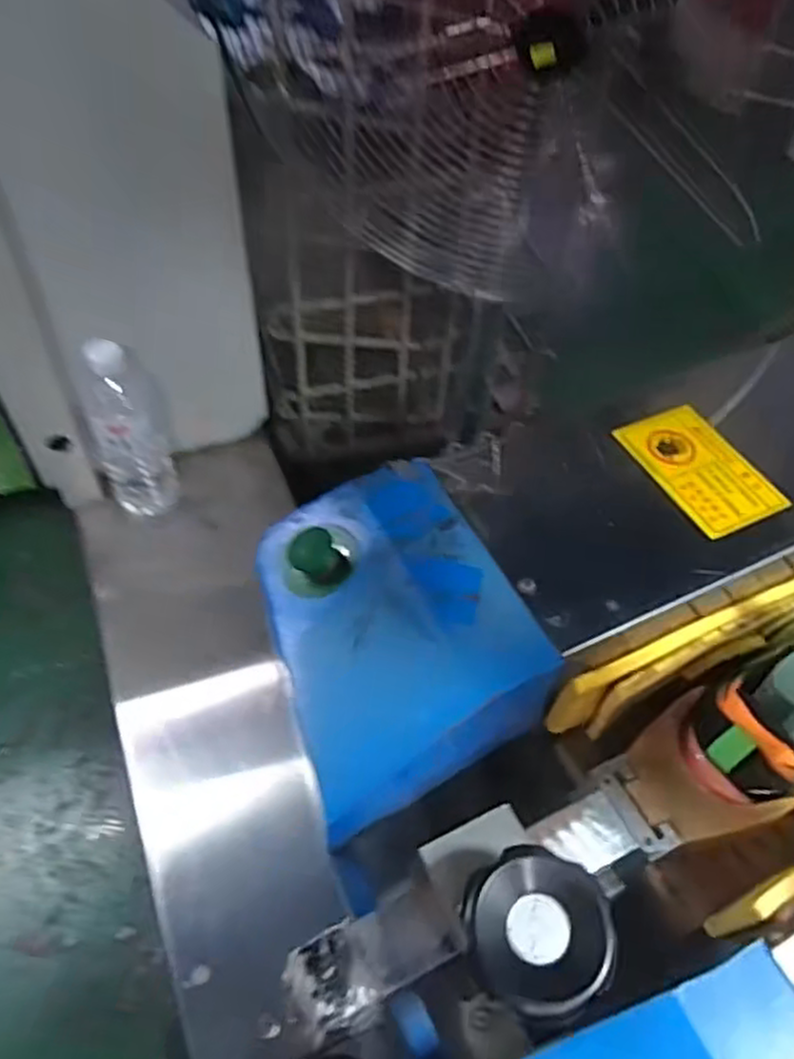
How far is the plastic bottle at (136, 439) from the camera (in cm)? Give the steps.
Opposite edges: (102, 338), (155, 516)
Physical size: about 19.1 cm
Size in pixels = sqrt((155 - 102)^2 + (516 - 338)^2) = 186 px
Focal length: about 740 px
Depth = focal length * physical size / size in pixels = 740 * 19.1 / 186 = 76.0 cm
